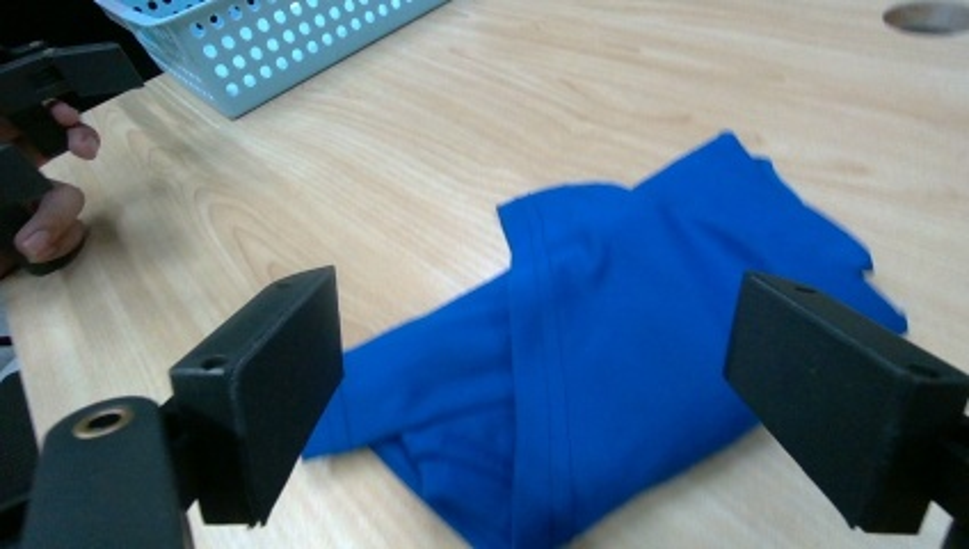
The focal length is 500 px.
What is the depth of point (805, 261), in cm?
19.1
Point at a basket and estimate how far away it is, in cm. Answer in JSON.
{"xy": [241, 49], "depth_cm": 37.9}
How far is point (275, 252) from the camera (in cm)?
27.9
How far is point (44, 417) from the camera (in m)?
0.229
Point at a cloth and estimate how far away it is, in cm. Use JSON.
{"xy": [542, 396], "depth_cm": 17.9}
